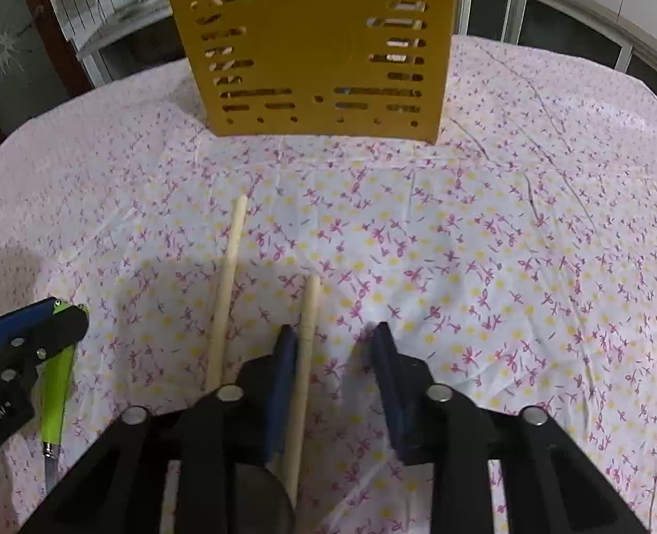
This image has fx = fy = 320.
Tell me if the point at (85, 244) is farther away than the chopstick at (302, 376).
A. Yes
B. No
A
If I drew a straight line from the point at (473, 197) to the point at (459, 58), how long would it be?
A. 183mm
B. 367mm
A
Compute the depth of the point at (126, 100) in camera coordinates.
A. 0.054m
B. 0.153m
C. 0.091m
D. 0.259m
D
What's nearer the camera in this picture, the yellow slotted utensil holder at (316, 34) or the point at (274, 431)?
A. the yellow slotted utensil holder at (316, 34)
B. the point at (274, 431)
B
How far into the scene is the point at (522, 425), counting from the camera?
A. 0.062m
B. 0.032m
A
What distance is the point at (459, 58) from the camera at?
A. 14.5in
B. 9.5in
B
